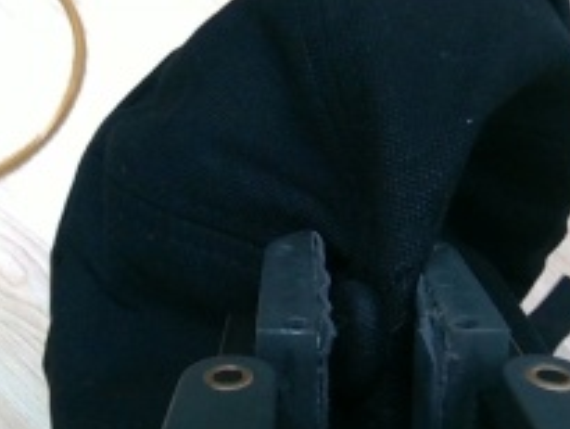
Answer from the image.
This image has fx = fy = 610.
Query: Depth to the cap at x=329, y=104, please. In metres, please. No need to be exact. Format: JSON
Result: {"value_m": 0.11}
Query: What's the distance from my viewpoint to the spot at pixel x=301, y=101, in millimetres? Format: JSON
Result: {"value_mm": 115}
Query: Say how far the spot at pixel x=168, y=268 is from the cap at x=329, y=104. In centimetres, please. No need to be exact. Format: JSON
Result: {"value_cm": 5}
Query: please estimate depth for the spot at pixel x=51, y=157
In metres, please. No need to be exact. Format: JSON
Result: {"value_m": 0.32}
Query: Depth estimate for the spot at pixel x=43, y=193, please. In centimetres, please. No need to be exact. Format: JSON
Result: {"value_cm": 31}
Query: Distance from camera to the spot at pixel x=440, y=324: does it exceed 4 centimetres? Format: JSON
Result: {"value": true}
